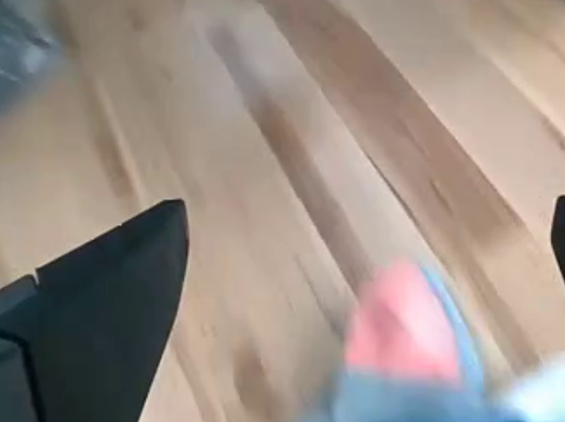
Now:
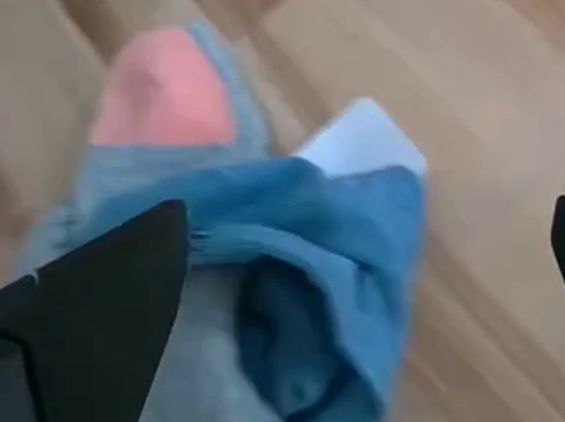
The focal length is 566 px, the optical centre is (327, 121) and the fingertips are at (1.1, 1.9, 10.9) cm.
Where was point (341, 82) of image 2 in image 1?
[542, 320]
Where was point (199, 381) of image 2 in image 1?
out of view
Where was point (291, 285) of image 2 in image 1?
out of view
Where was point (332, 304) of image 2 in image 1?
out of view
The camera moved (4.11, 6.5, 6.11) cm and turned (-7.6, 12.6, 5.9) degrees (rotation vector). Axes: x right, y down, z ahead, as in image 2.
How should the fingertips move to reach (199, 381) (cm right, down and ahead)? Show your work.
Match in image 1: out of view, so can't triangulate
Estimated depth ~ 16.5 cm
Right of the camera = (x - centre x) * depth / focal length = (199 - 327) * 16.5 / 566 = -3.7 cm
Down from the camera = (y - centre y) * depth / focal length = (381 - 121) * 16.5 / 566 = 7.6 cm
From the fingertips = (right, down, depth) - fingertips = (-3.7, 7.6, 16.5) - (1.1, 1.9, 10.9) = (-4.8, 5.7, 5.6) cm
Between the fingers? no
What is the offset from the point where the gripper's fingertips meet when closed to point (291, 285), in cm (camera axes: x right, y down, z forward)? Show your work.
Match in image 1: out of view, so can't triangulate
Estimated depth ~ 15.8 cm
Right of the camera = (x - centre x) * depth / focal length = (291 - 327) * 15.8 / 566 = -1.0 cm
Down from the camera = (y - centre y) * depth / focal length = (285 - 121) * 15.8 / 566 = 4.6 cm
From the fingertips = (right, down, depth) - fingertips = (-1.0, 4.6, 15.8) - (1.1, 1.9, 10.9) = (-2.1, 2.7, 4.9) cm
Between the fingers? no
